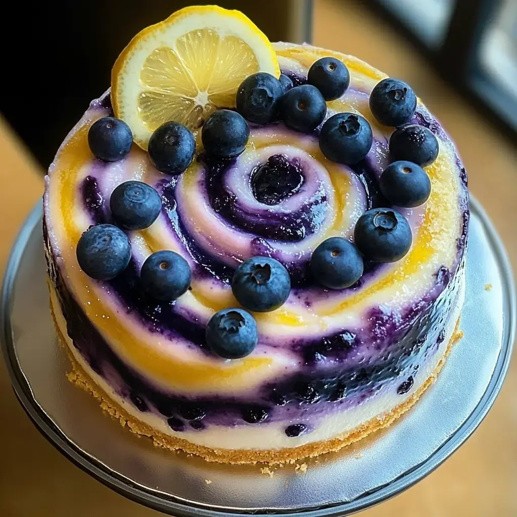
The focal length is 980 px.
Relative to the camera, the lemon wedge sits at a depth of 13.0 in.
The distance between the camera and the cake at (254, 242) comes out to 12.3 in.
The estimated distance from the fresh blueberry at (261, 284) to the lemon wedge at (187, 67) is 3.4 in.
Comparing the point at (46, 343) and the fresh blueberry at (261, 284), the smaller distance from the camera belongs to the fresh blueberry at (261, 284).
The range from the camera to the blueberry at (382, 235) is 11.8 in.
